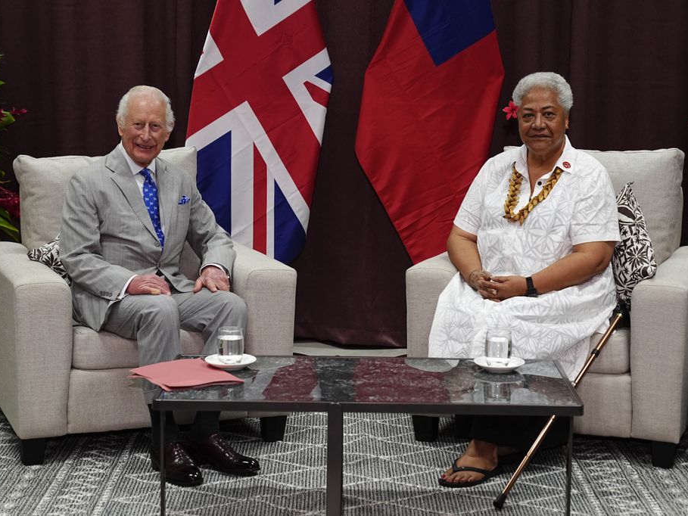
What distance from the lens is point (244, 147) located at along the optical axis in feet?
13.4

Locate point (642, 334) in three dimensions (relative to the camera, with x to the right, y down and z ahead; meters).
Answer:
(0.92, 0.24, 2.87)

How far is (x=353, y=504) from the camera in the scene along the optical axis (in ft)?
8.58

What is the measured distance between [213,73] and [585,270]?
74.8 inches

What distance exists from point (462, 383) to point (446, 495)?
54cm

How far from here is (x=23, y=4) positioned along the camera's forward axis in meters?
4.08

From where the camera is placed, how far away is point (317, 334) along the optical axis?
4384 millimetres

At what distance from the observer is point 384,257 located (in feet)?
14.1

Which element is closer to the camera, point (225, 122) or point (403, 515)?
point (403, 515)

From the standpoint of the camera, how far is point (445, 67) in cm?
405

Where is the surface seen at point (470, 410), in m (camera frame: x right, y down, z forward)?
(0.29, 0.35, 2.12)

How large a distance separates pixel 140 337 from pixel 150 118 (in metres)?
0.75

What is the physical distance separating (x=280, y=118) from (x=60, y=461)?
1.83 metres

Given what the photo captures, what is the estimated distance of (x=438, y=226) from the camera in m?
4.13

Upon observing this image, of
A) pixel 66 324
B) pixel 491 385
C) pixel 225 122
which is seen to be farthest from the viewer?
pixel 225 122

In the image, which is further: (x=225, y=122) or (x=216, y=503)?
(x=225, y=122)

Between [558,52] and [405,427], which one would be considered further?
[558,52]

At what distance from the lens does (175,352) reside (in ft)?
9.49

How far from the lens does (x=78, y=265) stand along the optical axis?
9.76ft

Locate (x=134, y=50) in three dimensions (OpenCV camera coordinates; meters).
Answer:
(-0.92, -0.91, 4.08)

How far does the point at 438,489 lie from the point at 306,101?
2.00m

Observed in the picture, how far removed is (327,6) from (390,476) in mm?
2251

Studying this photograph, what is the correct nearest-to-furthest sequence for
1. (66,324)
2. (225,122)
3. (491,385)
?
(491,385)
(66,324)
(225,122)
